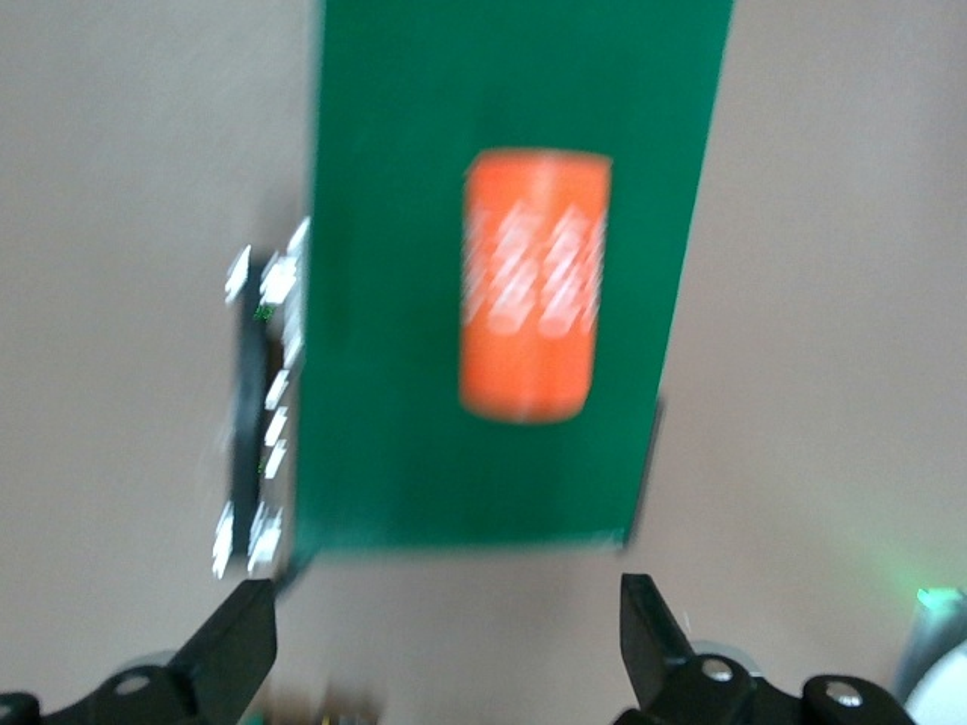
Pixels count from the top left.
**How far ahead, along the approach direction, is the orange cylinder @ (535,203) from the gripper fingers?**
Approx. 4.8 cm.

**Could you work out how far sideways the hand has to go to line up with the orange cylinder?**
Right: 2.7 cm.

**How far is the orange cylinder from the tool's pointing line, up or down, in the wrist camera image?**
Up: 11.6 cm.

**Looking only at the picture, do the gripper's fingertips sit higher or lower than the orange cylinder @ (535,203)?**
Lower.

